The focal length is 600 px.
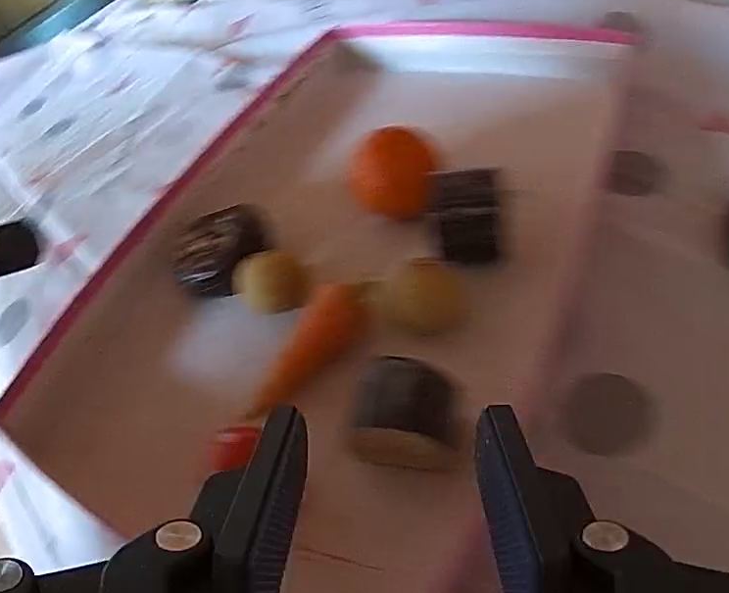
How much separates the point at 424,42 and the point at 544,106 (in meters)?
0.087

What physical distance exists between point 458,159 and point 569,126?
0.190 feet

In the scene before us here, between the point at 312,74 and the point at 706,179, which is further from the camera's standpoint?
the point at 312,74

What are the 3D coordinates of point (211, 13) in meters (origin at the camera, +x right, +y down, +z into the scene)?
(-0.151, -0.272, 0.525)

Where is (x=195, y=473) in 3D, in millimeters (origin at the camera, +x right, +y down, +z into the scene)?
(-61, 64, 204)

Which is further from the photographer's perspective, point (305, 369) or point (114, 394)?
point (114, 394)

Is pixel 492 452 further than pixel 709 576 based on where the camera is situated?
Yes

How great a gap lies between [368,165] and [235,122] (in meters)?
0.102

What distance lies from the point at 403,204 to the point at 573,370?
0.096 m

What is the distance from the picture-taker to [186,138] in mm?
374

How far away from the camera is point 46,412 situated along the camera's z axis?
0.230 m

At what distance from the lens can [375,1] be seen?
0.416 metres

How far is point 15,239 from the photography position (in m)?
0.196

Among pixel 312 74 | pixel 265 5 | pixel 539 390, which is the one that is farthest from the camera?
pixel 265 5

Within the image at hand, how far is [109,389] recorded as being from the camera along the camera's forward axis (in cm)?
24.1

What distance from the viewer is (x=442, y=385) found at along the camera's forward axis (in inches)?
6.80

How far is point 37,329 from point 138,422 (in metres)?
0.105

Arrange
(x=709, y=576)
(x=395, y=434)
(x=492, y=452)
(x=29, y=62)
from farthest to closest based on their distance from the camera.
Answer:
(x=29, y=62) > (x=395, y=434) > (x=492, y=452) > (x=709, y=576)

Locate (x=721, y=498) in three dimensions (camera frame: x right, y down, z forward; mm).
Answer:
(108, 64, 154)

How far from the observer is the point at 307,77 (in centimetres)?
34.2

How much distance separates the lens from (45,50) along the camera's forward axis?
651 millimetres

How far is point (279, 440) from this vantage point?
0.103 meters

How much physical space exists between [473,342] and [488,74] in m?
0.179
